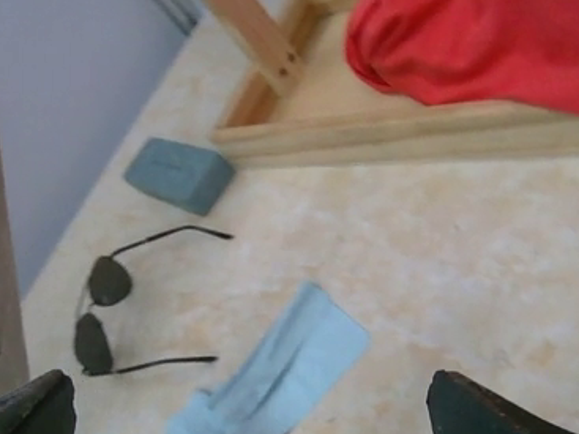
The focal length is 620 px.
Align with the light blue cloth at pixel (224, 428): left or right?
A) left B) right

A)

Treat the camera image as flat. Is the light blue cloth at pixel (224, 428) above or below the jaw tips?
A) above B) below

B)

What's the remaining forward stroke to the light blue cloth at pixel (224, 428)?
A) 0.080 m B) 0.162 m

B)

